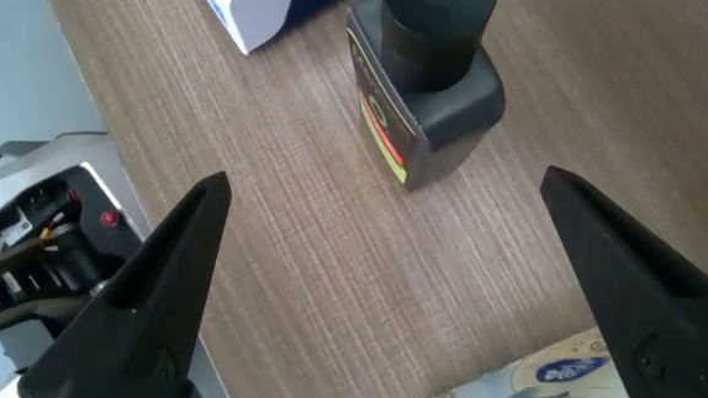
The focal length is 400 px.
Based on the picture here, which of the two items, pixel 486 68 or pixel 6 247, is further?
pixel 6 247

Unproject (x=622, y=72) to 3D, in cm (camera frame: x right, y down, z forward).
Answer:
(16.0, -7.6, 23.9)

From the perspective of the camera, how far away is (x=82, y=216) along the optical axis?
80.3 cm

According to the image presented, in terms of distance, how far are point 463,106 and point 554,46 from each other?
0.15 m

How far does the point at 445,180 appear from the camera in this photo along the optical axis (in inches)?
9.24

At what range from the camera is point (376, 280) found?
9.01 inches

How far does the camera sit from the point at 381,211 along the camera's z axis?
0.769ft

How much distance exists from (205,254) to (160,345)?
1.15 inches

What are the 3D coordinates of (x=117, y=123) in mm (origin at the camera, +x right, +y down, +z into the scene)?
(-149, -48, 252)

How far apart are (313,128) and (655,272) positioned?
0.19 m

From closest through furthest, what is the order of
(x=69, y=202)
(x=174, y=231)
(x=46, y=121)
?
1. (x=174, y=231)
2. (x=69, y=202)
3. (x=46, y=121)

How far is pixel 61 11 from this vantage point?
0.870ft

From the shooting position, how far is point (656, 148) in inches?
9.11

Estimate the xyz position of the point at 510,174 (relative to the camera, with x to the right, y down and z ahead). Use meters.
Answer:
(0.090, -0.014, 0.233)

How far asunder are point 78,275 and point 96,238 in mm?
91

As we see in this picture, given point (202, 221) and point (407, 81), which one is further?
point (407, 81)

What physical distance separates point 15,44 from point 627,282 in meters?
1.42

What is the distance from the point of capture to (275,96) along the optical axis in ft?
0.81

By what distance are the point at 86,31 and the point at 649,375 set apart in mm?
331

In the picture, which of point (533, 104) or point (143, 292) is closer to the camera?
point (143, 292)

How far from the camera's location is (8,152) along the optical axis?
2.823 feet

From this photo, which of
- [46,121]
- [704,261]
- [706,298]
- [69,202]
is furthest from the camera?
[46,121]

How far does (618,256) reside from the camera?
84 millimetres
